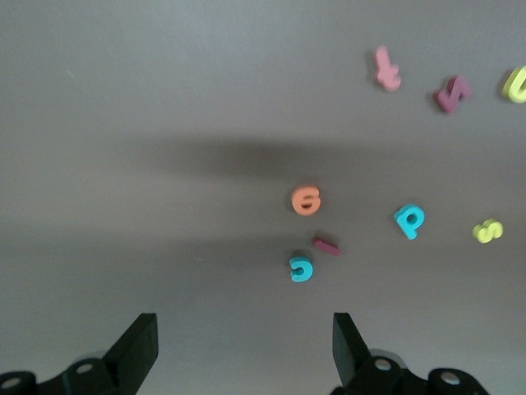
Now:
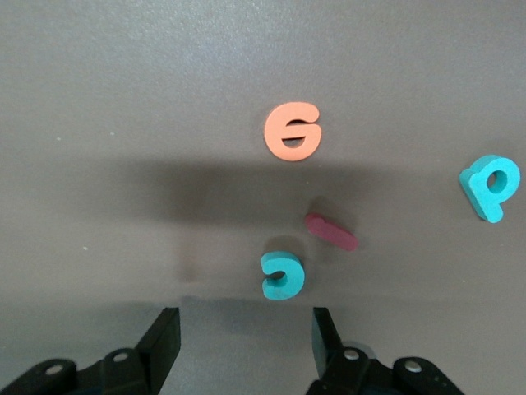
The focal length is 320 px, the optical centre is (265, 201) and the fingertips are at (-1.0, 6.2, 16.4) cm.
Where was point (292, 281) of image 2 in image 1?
[306, 272]
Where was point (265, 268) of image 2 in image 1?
[292, 266]
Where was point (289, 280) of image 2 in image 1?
[305, 271]
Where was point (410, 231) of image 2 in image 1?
[368, 244]
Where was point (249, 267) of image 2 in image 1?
[283, 264]
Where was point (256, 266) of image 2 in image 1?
[287, 264]
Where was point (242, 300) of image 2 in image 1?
[279, 282]
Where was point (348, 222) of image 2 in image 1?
[335, 241]
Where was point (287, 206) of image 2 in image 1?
[303, 234]
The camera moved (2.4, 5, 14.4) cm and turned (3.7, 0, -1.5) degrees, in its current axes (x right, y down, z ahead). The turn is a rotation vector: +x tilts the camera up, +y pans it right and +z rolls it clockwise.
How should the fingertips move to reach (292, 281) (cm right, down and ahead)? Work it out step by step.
In image 1: (306, 272)
Lens distortion: small, but the shift is too small to rely on once the turn is undone
Depth ≈ 16.1 cm
Right of the camera = (x − centre x) × depth / focal length = (292 − 265) × 16.1 / 320 = 1.4 cm
Down from the camera = (y − centre y) × depth / focal length = (281 − 201) × 16.1 / 320 = 4.0 cm
Offset = (right, down, depth) − fingertips = (1.4, 4.0, 16.1) − (-1.0, 6.2, 16.4) = (2.4, -2.2, -0.3) cm
Between the fingers? no
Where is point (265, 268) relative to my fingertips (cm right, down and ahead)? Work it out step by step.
In image 1: (292, 266)
Lens distortion: small
Without the rotation = (292, 266) rotated by (-3.7, 0, 1.5) degrees = (290, 289)
Parallax in x = 290 − 265 = 25 px
Pixels from centre = 290 − 265 = 25 px
Depth = (focal length × move right − pixels from centre × move ahead) / parallax = (320 × 2.4 − 25 × 14.4) / 25 = (768 − 360) / 25 = 408 / 25 = 16.3 cm
Right of the camera = (x − centre x) × depth / focal length = (265 − 265) × 16.3 / 320 = 0.0 cm
Down from the camera = (y − centre y) × depth / focal length = (268 − 201) × 16.3 / 320 = 3.4 cm
Offset = (right, down, depth) − fingertips = (0.0, 3.4, 16.3) − (-1.0, 6.2, 16.4) = (1.0, -2.8, -0.1) cm
Between the fingers? no
